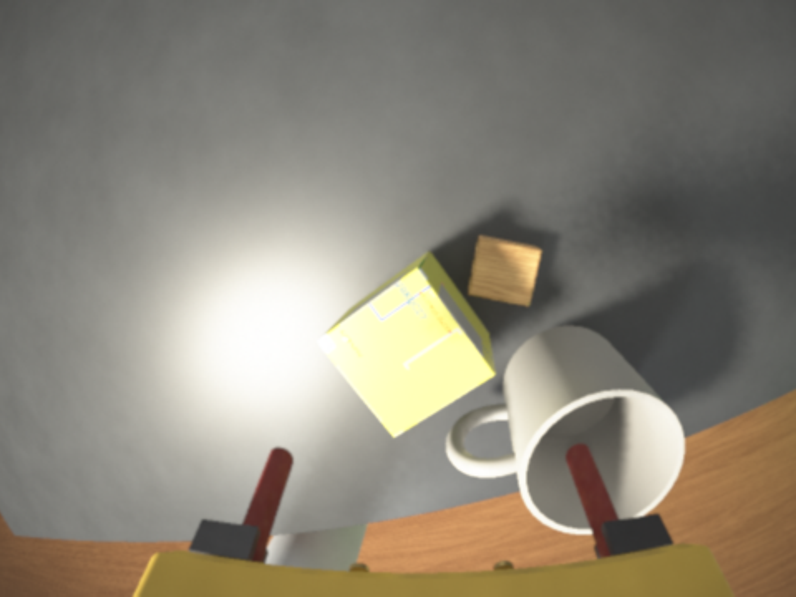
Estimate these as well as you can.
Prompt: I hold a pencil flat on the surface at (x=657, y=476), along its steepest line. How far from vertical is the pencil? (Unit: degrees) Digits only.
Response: 0

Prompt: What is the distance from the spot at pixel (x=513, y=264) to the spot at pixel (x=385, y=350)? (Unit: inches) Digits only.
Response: 3.6

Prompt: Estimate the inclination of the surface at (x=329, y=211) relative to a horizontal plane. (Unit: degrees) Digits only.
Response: 0

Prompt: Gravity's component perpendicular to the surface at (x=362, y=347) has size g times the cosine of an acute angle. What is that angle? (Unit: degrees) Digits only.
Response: 0

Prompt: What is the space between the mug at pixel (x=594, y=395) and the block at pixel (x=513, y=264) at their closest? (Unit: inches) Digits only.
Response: 1.0

